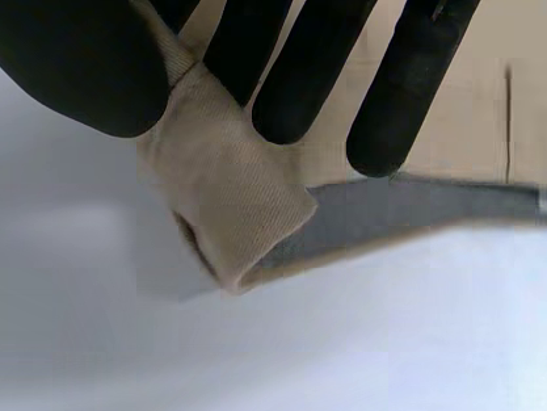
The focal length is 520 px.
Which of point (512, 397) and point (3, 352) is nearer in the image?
point (3, 352)

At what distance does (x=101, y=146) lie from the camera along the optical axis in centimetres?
20.0

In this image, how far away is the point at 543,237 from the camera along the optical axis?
294 mm

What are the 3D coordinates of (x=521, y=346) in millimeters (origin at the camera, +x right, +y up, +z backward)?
(128, -72, -290)

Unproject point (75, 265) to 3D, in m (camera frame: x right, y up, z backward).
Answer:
(-0.078, -0.024, -0.199)

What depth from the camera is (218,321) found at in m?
0.224

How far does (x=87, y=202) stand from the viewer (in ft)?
0.653

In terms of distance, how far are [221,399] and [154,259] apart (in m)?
0.067

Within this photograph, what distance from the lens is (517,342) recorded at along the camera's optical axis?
28.9cm

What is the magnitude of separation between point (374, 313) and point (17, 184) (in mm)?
170

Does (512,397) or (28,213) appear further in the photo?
(512,397)

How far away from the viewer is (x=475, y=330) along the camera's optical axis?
27.9 centimetres

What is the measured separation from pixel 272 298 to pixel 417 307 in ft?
0.254

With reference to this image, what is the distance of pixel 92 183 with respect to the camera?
0.653 feet

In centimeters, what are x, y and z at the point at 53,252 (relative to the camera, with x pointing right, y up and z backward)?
(-8.6, -1.9, -19.6)

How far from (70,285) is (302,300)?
102 millimetres

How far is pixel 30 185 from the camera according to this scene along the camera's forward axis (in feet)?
0.627

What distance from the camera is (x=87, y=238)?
20.0cm

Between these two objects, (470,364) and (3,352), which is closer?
(3,352)

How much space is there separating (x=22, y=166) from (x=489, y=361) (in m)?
0.244

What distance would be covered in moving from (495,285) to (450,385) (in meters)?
0.055
